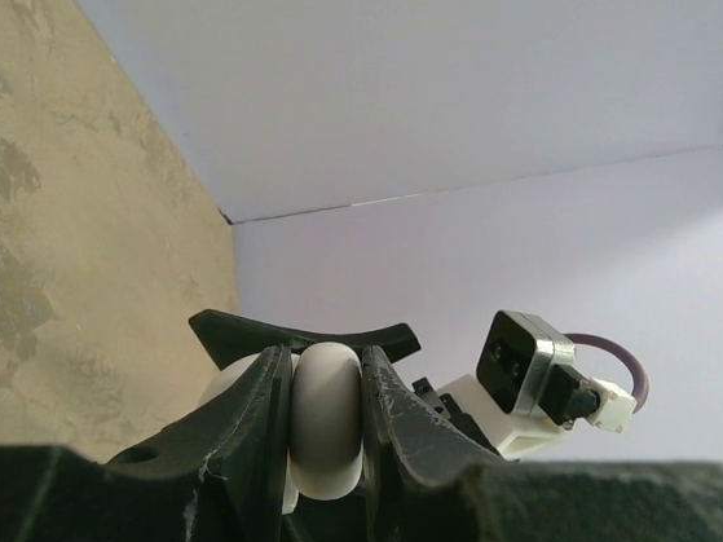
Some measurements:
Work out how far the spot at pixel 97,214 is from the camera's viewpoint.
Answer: About 15.3 in.
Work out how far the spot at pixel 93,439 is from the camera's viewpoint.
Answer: About 13.1 in.
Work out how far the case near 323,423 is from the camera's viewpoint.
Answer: About 5.3 in.
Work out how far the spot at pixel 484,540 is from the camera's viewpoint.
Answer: About 1.3 in.
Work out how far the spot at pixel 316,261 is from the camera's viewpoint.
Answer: About 34.1 in.
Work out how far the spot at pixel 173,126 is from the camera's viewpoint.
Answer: About 23.9 in.
